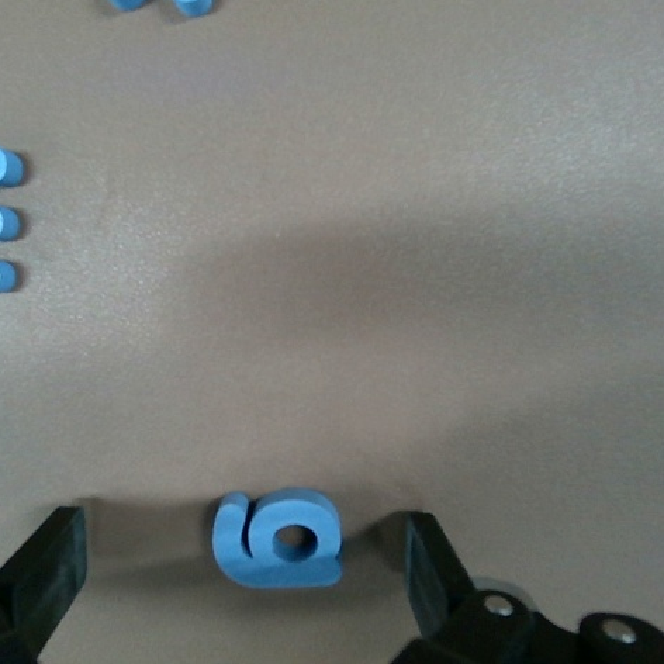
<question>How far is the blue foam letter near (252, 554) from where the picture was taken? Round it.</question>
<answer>~14 cm</answer>
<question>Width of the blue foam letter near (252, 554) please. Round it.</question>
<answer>~3 cm</answer>
